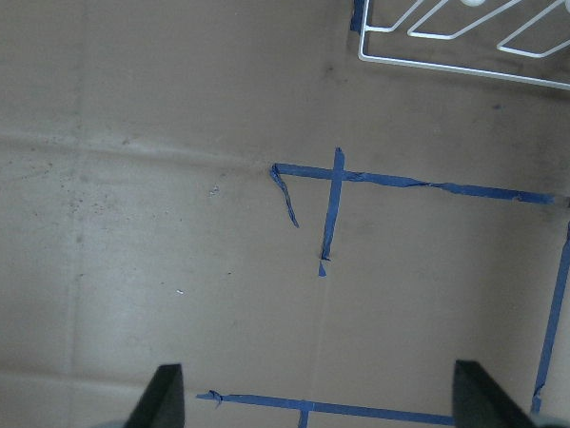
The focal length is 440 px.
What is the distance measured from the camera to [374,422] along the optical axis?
465mm

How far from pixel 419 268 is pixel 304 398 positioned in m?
0.179

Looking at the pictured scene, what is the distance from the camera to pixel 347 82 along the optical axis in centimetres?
42.2

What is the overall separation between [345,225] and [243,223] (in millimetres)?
102

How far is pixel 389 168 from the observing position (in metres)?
0.433

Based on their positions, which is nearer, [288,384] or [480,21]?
[480,21]

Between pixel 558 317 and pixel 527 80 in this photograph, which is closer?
pixel 527 80

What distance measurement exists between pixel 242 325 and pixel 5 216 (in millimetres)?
259

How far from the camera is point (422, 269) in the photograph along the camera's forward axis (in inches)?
17.54

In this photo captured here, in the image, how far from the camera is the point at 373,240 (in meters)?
0.441

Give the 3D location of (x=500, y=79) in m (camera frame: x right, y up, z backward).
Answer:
(0.205, 0.129, -0.423)

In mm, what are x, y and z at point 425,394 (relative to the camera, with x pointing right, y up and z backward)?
(147, -188, -462)

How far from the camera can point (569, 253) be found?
17.51 inches

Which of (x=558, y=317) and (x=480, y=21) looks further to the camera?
(x=558, y=317)

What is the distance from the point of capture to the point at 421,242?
442 mm

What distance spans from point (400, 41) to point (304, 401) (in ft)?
1.221

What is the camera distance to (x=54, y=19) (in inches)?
16.21

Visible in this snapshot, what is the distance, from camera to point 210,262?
44.3 centimetres

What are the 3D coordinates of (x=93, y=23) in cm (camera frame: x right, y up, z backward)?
(-17.9, 17.9, -41.3)

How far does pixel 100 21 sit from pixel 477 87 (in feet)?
1.188

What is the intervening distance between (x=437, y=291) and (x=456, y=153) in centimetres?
13.9
